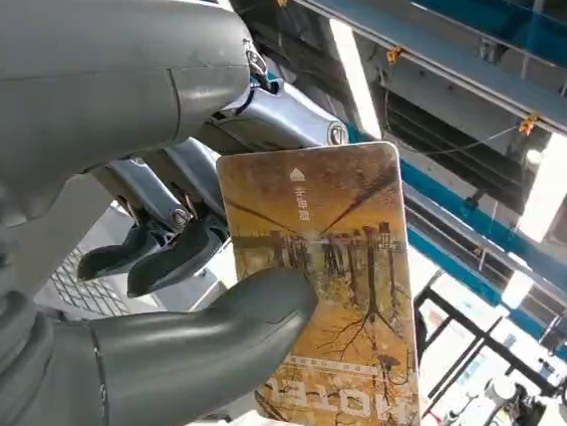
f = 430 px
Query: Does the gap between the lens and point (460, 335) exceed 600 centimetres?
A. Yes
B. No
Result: B. No
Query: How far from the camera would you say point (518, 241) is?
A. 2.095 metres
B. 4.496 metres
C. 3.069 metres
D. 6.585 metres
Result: C. 3.069 metres
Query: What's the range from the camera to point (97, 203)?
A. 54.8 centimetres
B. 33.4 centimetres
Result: B. 33.4 centimetres
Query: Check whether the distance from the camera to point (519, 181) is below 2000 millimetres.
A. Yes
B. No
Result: B. No
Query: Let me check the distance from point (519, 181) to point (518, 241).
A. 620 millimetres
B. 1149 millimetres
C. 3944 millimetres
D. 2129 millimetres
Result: A. 620 millimetres
